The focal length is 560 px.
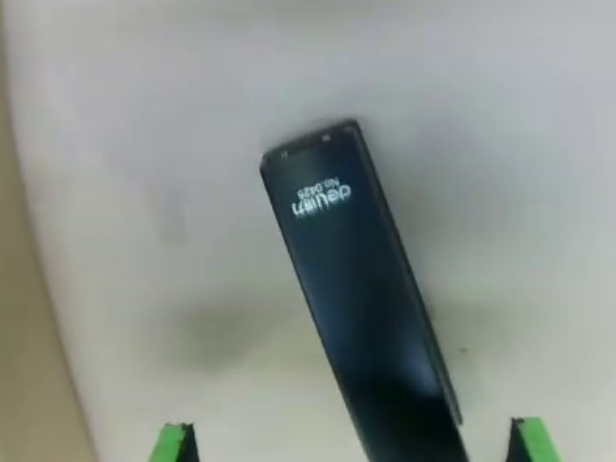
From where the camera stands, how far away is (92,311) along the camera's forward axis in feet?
0.665

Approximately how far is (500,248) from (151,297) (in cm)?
12.7

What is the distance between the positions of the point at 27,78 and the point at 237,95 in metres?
0.080

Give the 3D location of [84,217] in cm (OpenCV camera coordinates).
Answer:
(-8.1, -0.6, 19.4)

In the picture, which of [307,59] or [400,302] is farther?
[307,59]

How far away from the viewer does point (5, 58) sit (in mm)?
181

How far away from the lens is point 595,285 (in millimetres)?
189

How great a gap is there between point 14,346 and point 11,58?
10.4cm

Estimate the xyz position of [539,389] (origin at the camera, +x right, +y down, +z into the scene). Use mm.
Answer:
(91, 61, 200)

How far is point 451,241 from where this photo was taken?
0.188m

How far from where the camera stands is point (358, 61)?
6.93 inches

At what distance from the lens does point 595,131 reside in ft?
0.576

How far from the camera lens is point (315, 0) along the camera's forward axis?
172 millimetres

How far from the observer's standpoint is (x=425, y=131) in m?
0.180

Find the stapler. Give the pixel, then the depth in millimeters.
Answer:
(364, 318), 146 millimeters

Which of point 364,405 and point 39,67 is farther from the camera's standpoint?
point 39,67

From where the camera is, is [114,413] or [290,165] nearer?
[290,165]

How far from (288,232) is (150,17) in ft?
0.301
